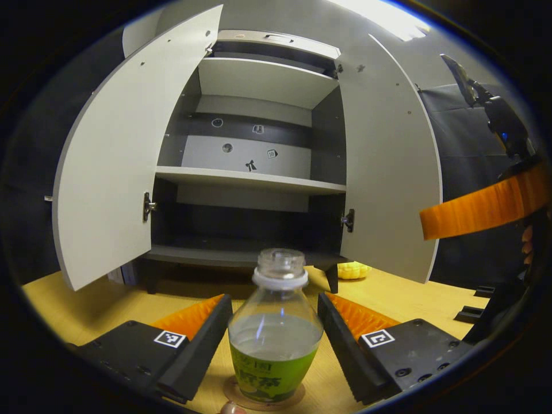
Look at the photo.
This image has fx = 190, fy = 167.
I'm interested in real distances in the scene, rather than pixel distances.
direct distance point (176, 242)–point (129, 241):
207 mm
point (177, 169) to point (370, 112) straight line:
465 mm
measured depth of point (176, 242):
440 mm
depth of point (381, 111):
312 mm
sensor-to-point (330, 138) distance:
559 mm
more remote of point (370, 112) and point (410, 215):
point (370, 112)
range to point (129, 241):
240 mm
sensor-to-point (177, 169) distance:
336 mm
